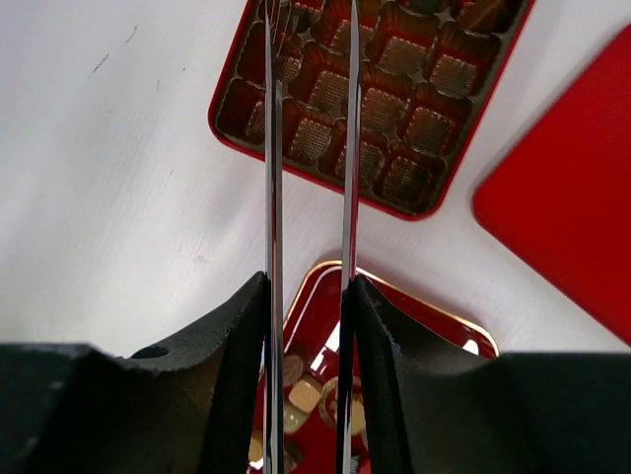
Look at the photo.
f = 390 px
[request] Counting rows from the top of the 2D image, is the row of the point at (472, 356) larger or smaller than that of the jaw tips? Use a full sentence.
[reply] The row number is larger for the point at (472, 356).
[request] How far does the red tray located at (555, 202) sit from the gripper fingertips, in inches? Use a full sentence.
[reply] The gap from the gripper tips to the red tray located at (555, 202) is around 9.4in.
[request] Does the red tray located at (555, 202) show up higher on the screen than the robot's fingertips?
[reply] Yes.
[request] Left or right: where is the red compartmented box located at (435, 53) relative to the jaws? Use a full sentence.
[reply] To bring the tool in line with the red compartmented box located at (435, 53), nudge it right.
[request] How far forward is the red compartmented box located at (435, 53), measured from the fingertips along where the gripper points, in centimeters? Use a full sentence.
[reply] The forward offset of the red compartmented box located at (435, 53) from the gripper's fingertips along the tool axis is 20.7cm.
